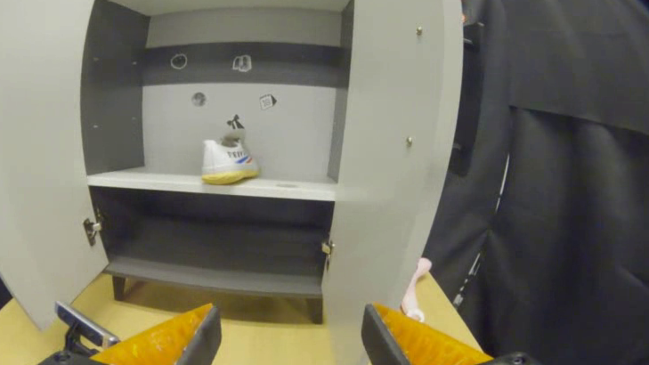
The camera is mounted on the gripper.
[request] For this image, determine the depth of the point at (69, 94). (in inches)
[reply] 12.1
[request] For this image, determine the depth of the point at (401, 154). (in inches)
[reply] 8.8
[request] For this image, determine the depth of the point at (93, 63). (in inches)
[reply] 13.9
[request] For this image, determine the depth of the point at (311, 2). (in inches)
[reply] 20.4
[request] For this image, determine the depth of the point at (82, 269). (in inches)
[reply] 14.1
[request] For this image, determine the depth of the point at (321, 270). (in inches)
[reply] 22.2
